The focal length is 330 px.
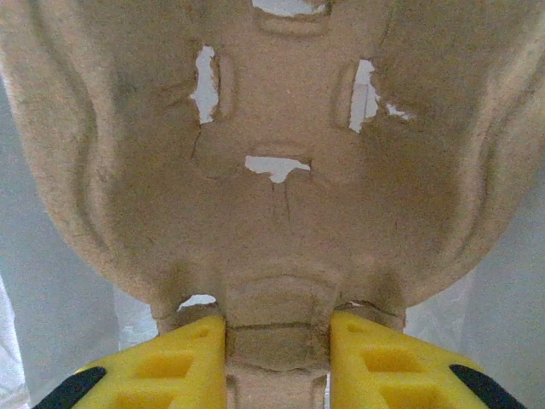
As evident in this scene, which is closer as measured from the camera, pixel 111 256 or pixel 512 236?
pixel 111 256

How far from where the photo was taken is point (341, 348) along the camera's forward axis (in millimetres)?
71

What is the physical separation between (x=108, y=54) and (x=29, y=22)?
0.01 meters

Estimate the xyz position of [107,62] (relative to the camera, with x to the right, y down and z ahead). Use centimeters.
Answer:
(-3.2, -2.7, 6.3)

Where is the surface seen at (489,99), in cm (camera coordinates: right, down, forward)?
(4.4, -2.2, 6.7)

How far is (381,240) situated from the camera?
92 mm

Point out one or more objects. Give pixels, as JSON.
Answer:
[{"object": "molded pulp cup carrier", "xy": [281, 170]}]

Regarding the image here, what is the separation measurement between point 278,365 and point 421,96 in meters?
0.08

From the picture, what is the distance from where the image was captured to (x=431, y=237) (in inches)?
3.35

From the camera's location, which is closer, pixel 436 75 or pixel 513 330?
pixel 436 75

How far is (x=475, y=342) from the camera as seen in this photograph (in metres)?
0.27

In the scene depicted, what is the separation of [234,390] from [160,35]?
3.58 inches

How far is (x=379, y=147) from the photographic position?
0.334 feet

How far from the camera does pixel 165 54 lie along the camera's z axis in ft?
0.26

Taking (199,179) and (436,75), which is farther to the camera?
(199,179)

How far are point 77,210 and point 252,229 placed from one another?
0.04 meters

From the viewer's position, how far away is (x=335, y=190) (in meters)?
0.10

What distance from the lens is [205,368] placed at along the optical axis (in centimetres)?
6.4
